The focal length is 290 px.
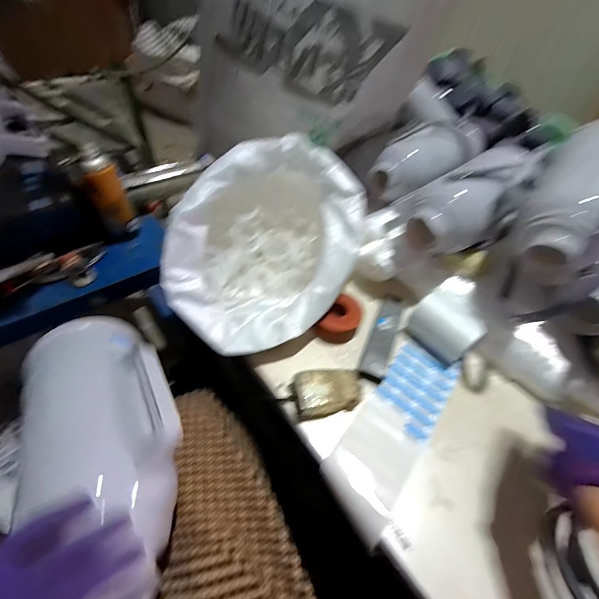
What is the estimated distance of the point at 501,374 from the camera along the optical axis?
55.0 centimetres

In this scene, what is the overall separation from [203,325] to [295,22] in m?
0.62

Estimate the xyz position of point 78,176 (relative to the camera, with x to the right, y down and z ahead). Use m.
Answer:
(-0.449, -0.250, 0.598)

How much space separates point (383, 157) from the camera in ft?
2.35

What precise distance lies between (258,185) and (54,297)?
1.370 feet

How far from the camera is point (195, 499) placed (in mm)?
399

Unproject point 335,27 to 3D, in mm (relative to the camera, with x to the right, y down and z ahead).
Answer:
(71, -545, 591)

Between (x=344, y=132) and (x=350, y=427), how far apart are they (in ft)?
2.37

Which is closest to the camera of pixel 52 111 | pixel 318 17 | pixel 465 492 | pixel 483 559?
pixel 483 559

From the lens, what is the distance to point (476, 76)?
4.625 feet

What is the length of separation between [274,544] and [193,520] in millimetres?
109

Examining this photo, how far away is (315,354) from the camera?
1.844ft

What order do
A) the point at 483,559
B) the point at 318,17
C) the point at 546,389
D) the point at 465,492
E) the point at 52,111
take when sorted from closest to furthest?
1. the point at 483,559
2. the point at 465,492
3. the point at 546,389
4. the point at 318,17
5. the point at 52,111

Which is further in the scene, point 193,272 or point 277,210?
point 277,210

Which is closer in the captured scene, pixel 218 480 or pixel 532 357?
pixel 218 480

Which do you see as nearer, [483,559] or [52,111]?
[483,559]

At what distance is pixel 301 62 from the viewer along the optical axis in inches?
25.25

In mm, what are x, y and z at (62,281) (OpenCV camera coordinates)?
(-428, -32, 532)

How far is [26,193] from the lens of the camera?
0.53m

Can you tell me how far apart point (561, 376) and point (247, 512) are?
1.786ft

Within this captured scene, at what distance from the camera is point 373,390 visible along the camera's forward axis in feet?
1.70

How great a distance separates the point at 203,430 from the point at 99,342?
0.20m

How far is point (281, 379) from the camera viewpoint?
51.9 centimetres
